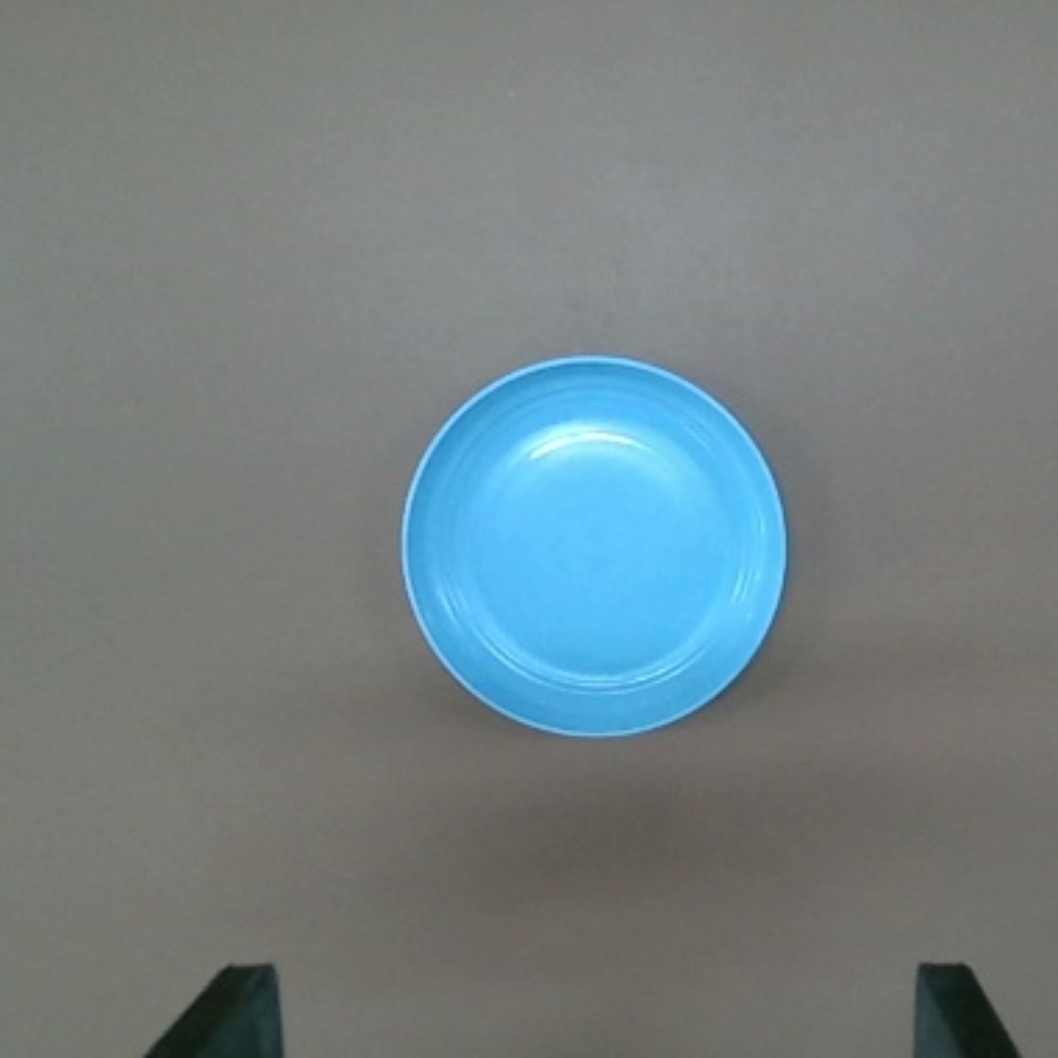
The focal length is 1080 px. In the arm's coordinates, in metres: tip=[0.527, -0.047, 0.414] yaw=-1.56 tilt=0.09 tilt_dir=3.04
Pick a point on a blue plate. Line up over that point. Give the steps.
Blue plate: at (595, 515)
Spot straight below the gripper: (657, 558)
Error right in the image ≈ -0.033 m
Error up in the image ≈ 0.024 m
Image right, in the arm's axes = (cos(yaw), sin(yaw)) = (cos(-1.56), sin(-1.56)) = (0.011, -1.000)
Image up, in the arm's axes = (-sin(yaw), cos(yaw)) = (1.000, 0.011)
Move = error right · image right + error up · image up = -0.033 · (0.011, -1.000) + 0.024 · (1.000, 0.011) = (0.024, 0.033) m
New position = tip + move = (0.527, -0.047) + (0.024, 0.033) = (0.551, -0.014) m
Length of the move = √(0.024² + 0.033²) = 0.041 m
Lined up before the move (within 0.02 m)? 0.041 ≥ 0.02, so no
